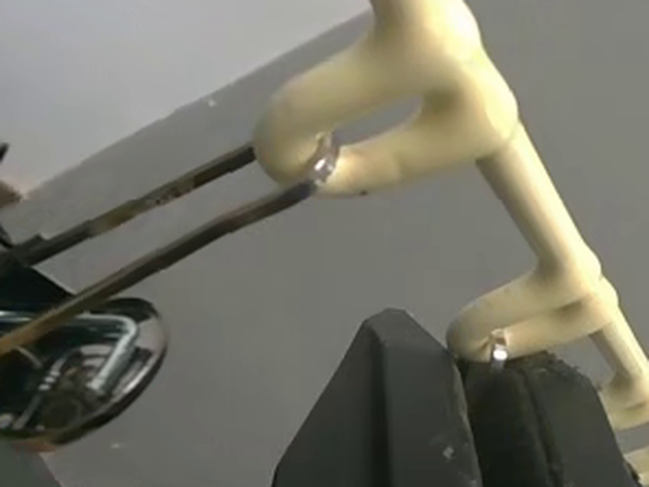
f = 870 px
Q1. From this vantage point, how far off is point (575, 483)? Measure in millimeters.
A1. 67 mm

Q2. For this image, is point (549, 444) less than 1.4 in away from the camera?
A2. No

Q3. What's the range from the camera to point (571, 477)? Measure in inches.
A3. 2.6 in

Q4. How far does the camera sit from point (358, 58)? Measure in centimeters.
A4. 7.1 cm

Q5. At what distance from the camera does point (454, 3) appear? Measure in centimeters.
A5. 6.9 cm

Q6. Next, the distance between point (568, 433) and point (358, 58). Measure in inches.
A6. 1.5 in

